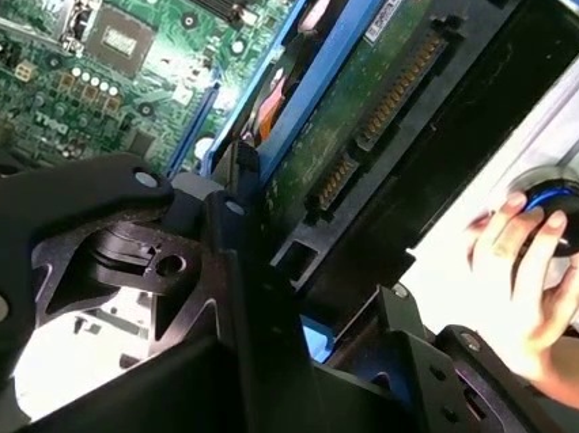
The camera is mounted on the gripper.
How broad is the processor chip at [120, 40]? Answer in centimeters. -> 4.2 cm.
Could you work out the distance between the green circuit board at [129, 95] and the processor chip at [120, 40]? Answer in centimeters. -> 4.2 cm.
